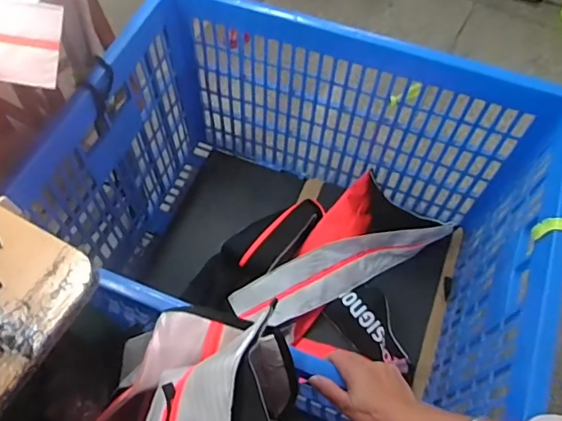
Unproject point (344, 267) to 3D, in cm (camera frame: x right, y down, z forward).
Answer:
(14.6, 13.2, 115.0)

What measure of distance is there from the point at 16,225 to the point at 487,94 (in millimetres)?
798

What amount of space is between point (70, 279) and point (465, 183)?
2.921 ft

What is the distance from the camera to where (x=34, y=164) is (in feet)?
2.571

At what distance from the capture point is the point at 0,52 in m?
0.640

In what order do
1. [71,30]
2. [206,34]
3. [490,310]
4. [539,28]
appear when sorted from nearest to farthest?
[71,30] < [490,310] < [206,34] < [539,28]

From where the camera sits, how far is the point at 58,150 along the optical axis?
810mm

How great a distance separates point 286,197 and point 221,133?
239 millimetres

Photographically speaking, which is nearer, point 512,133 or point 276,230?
point 512,133

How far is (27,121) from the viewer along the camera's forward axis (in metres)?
1.346

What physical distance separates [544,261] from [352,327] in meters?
0.454

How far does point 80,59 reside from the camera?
836mm

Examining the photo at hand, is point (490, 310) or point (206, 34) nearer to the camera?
point (490, 310)

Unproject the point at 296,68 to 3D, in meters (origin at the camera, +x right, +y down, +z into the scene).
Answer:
(0.032, -0.292, 1.018)

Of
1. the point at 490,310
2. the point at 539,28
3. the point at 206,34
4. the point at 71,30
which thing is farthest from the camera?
the point at 539,28

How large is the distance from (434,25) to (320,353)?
131.0cm

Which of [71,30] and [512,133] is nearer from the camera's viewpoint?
[71,30]

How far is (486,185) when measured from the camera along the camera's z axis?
109.5 centimetres

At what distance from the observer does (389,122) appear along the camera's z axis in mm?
1056

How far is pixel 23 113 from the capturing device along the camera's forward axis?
133.5 cm

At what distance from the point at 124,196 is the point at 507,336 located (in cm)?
78.3

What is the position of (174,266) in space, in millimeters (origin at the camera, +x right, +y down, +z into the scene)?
(-273, 144, 1244)

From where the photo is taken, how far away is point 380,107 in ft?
3.377
